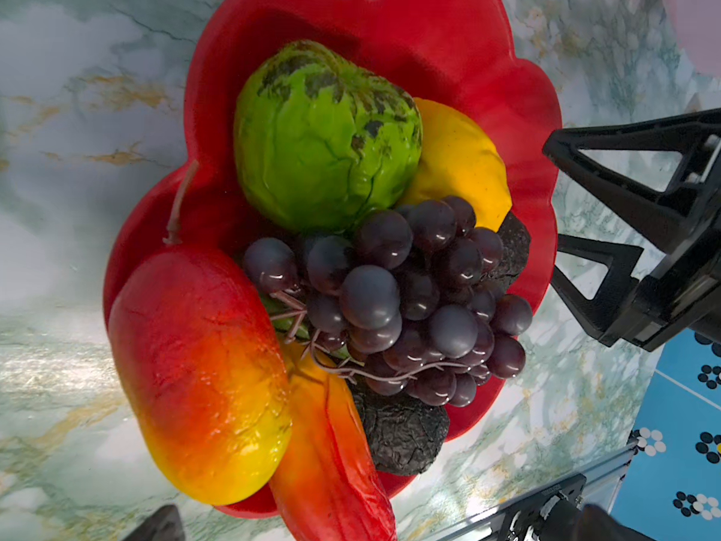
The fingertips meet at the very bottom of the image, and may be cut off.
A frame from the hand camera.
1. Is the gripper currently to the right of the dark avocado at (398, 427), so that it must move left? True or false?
false
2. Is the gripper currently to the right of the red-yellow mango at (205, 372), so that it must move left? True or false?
true
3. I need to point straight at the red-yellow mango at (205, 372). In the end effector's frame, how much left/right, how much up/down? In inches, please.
1.8 inches to the left / 0.8 inches up
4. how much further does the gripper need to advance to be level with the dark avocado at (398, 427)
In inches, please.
2.6 inches
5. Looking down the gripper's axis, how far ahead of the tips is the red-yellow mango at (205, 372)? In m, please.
0.030 metres
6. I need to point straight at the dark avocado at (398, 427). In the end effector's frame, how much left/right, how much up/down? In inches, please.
0.4 inches to the right / 1.4 inches down
